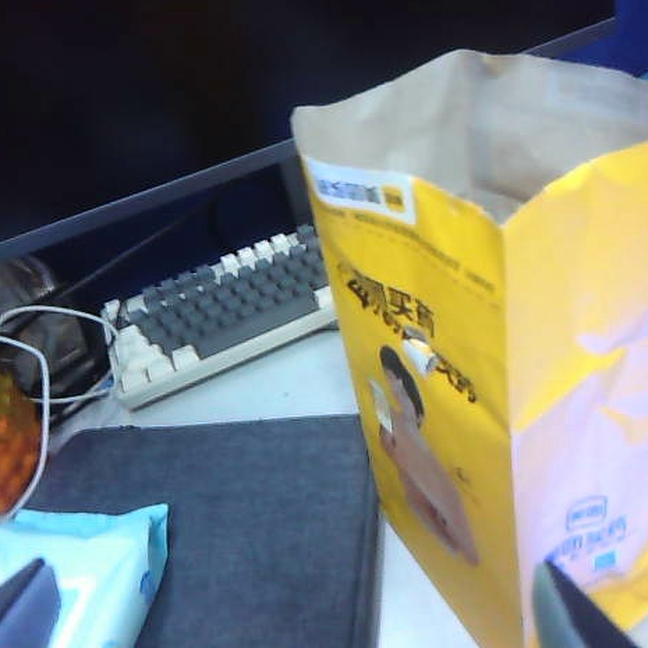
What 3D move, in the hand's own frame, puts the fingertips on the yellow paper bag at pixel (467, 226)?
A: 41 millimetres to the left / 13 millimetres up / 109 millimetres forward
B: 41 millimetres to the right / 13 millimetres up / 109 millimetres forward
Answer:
B: 41 millimetres to the right / 13 millimetres up / 109 millimetres forward
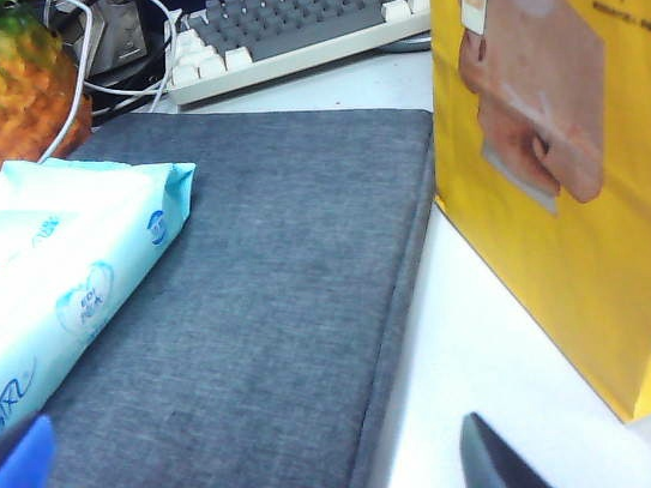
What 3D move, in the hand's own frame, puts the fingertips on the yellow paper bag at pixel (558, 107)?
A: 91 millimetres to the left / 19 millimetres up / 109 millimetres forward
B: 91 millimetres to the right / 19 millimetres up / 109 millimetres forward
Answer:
B: 91 millimetres to the right / 19 millimetres up / 109 millimetres forward
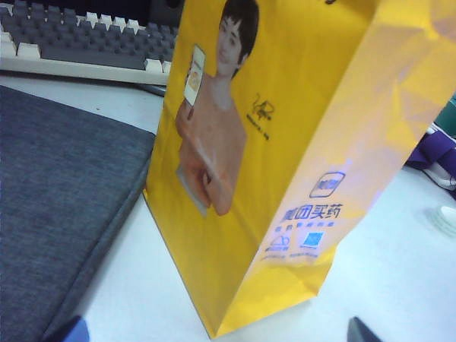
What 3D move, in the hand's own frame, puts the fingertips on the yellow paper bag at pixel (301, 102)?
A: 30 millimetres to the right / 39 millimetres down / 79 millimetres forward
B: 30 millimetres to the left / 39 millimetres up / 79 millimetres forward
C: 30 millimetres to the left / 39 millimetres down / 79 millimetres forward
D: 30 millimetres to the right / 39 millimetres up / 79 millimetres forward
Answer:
D: 30 millimetres to the right / 39 millimetres up / 79 millimetres forward
